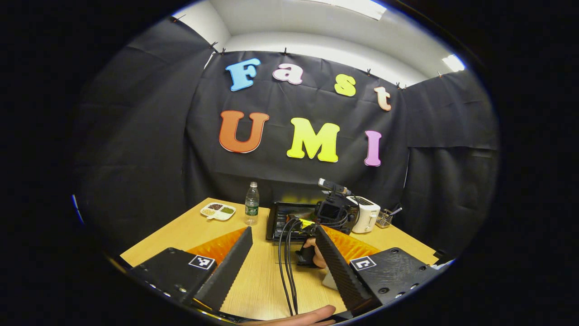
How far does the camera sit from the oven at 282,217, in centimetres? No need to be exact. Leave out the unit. 46
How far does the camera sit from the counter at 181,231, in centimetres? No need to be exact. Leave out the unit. 37
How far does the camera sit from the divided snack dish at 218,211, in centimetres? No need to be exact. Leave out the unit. 59
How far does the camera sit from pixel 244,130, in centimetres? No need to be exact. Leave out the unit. 83
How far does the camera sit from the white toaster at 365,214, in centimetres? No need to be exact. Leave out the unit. 52
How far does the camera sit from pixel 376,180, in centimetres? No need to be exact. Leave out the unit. 90
